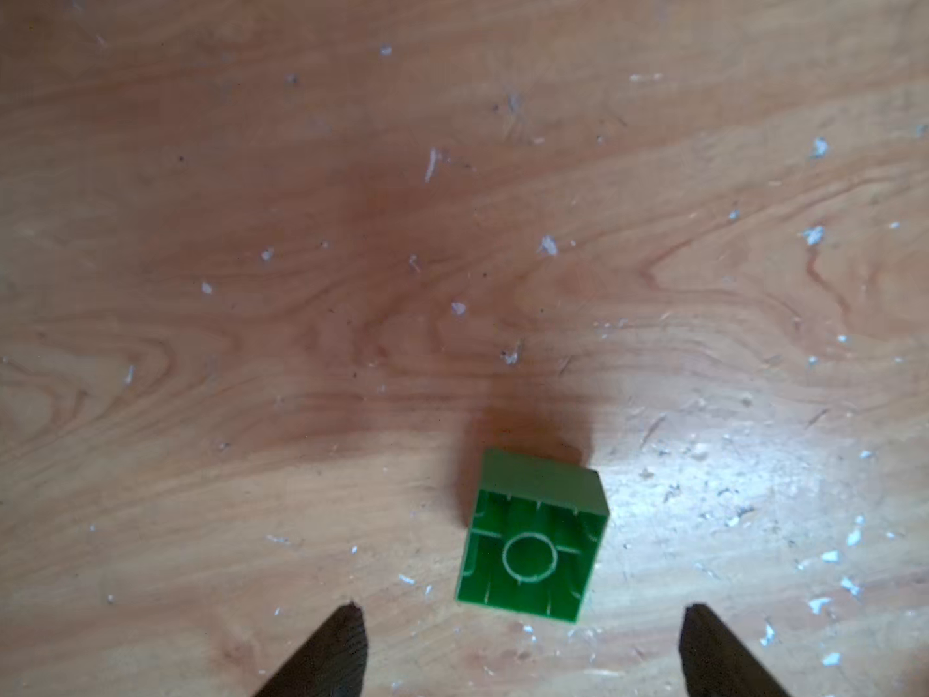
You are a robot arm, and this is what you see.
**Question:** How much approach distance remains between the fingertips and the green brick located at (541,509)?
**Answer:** Around 2.1 cm forward.

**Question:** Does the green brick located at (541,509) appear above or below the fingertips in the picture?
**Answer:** In the picture, the green brick located at (541,509) is above the fingertips.

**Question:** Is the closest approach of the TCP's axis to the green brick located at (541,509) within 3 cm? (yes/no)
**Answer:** Yes

